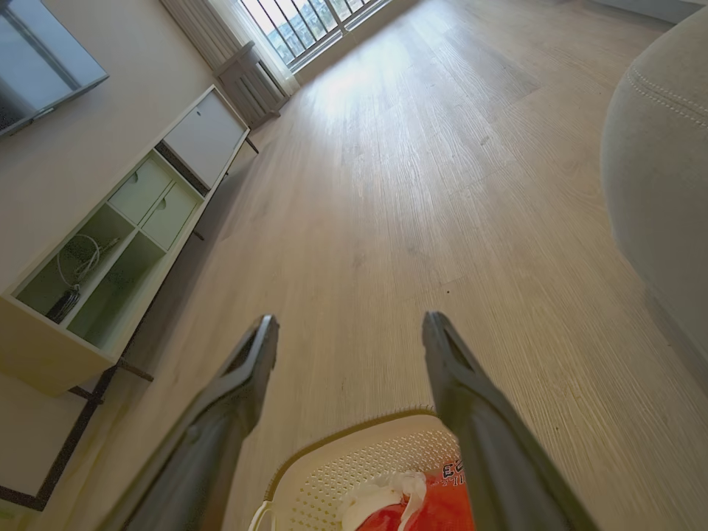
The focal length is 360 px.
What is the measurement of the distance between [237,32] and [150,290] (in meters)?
2.543

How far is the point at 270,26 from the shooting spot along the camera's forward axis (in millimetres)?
3261

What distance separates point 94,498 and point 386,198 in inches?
49.02

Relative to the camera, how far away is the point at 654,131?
296mm

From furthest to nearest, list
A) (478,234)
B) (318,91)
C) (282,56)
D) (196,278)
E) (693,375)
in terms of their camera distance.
1. (282,56)
2. (318,91)
3. (196,278)
4. (478,234)
5. (693,375)

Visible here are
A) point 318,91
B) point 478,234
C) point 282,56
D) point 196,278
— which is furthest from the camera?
point 282,56

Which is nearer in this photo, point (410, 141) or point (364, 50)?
point (410, 141)

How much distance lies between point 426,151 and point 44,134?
1748 millimetres

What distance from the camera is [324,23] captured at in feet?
10.786

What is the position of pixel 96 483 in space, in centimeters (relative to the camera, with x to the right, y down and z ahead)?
(-77.7, 65.9, 105.4)

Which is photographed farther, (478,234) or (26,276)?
(26,276)

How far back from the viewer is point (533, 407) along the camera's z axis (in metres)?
0.520

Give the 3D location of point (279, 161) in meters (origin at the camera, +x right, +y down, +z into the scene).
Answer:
(-0.446, -0.628, 2.169)

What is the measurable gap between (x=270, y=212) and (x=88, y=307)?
2.794ft

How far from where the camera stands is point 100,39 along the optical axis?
2.172 m

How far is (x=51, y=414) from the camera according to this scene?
1272mm

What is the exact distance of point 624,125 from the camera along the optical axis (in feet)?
1.106

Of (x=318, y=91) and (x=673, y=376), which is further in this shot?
(x=318, y=91)

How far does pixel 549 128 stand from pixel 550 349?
0.619m

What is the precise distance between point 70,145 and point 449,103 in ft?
5.809

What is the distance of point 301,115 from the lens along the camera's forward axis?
263.1cm

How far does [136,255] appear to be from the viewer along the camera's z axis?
153.9cm

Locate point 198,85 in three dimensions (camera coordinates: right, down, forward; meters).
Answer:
(-1.237, -1.432, 2.822)
